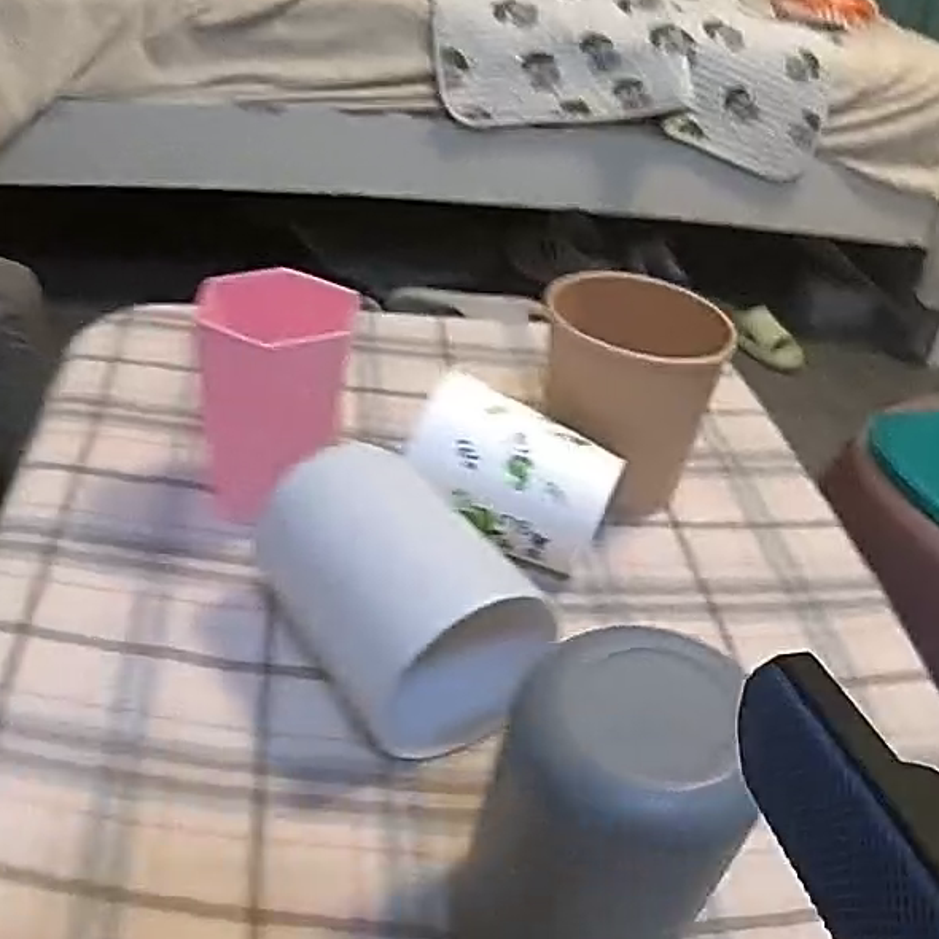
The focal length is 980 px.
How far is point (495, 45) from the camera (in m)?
1.386
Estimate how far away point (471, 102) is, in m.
1.411
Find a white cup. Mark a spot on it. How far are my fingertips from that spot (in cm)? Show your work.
Where the fingertips would meet: pixel (336, 637), depth: about 13.1 cm
White cup: pixel (401, 596), depth: about 29.4 cm
Ahead = object depth - fingertip depth = 29.4 - 13.1 = 16.3 cm
Right of the fingertips: about 2.0 cm
Down from the fingertips: about 3.0 cm
Distance = sqrt(ahead^2 + right^2 + down^2) = sqrt(16.3^2 + 2.0^2 + 3.0^2) = 16.7 cm
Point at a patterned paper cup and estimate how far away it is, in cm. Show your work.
Pixel: (513, 470)
Edges: (414, 421), (602, 528)
Apparent size = sqrt((602 - 414)^2 + (528 - 421)^2) = 216 px
Physical size: about 8.5 cm
Distance from the camera = focal length * physical size / apparent size = 980 * 8.5 / 216 = 38.6 cm
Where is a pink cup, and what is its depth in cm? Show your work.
Pixel: (272, 389)
Edges: (199, 400), (345, 390)
Apparent size = sqrt((345 - 199)^2 + (400 - 390)^2) = 146 px
Physical size: about 5.8 cm
Distance from the camera = focal length * physical size / apparent size = 980 * 5.8 / 146 = 38.9 cm
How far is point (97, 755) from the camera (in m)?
0.303
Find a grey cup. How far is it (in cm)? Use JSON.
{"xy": [599, 820], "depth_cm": 19.1}
